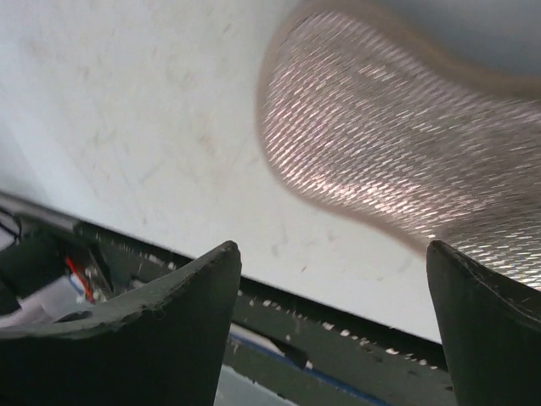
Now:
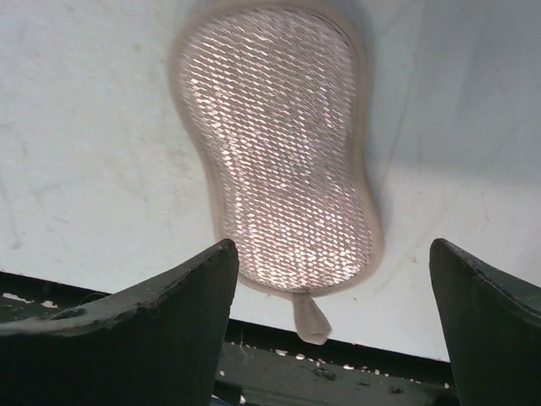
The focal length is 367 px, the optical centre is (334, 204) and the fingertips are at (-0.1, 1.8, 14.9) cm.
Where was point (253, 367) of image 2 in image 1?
[308, 337]
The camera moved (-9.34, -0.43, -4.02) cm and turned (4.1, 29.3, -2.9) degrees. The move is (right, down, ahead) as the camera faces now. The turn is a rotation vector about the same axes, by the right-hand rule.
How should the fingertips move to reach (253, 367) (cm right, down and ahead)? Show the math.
In image 1: (308, 337)
Lens distortion: small
Corrected for the turn = (308, 337) rotated by (-4.1, -29.3, 2.9) degrees = (77, 392)
Disparity in x = 77 - 253 = -176 px
Pixels from centre = 77 - 334 = -257 px
Depth = (focal length * move right - pixels from centre * move ahead) / disparity = (367 * (-9.34) - (-257) * (-4.02)) / (-176) = (-3427.78 - 1033.14) / (-176) = -4460.92 / (-176) = 25.3 cm
Right of the camera = (x - centre x) * depth / focal length = (253 - 334) * 25.3 / 367 = -5.6 cm
Down from the camera = (y - centre y) * depth / focal length = (367 - 204) * 25.3 / 367 = 11.2 cm
From the fingertips = (right, down, depth) - fingertips = (-5.6, 11.2, 25.3) - (-0.1, 1.8, 14.9) = (-5.5, 9.4, 10.4) cm
Between the fingers? no
